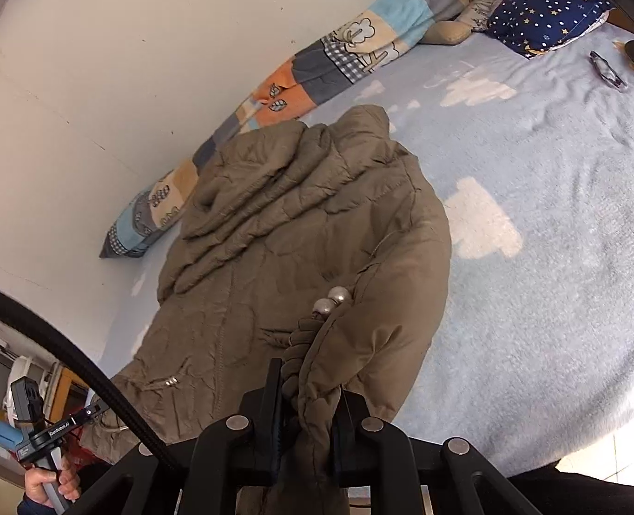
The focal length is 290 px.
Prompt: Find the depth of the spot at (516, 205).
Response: Around 20.1 cm

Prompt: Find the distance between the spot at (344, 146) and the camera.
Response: Around 33.9 cm

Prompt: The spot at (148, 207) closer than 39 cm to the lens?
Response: No

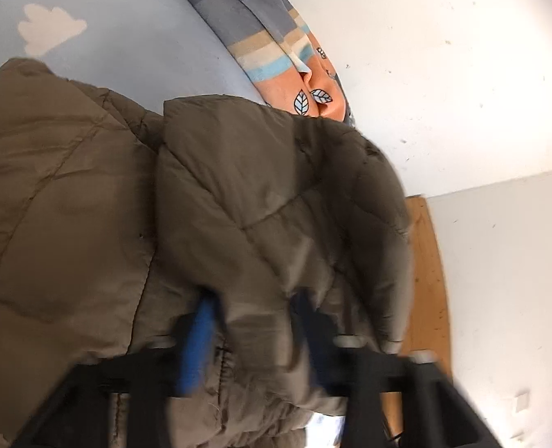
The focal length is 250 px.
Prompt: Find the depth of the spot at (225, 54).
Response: Around 37.6 cm

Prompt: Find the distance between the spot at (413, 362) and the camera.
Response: Around 6.4 cm

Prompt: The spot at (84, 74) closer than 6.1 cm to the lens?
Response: No

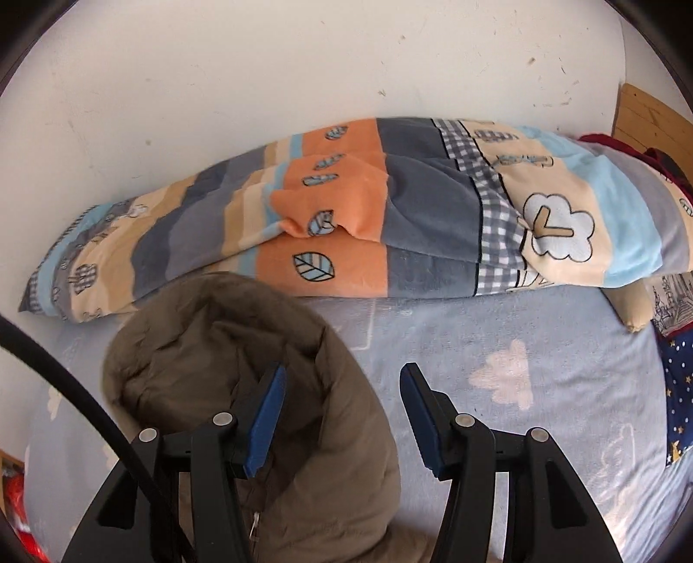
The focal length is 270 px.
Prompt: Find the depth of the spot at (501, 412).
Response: Around 24.7 cm

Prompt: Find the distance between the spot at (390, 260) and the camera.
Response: Around 32.1 cm

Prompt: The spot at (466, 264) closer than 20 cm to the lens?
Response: No

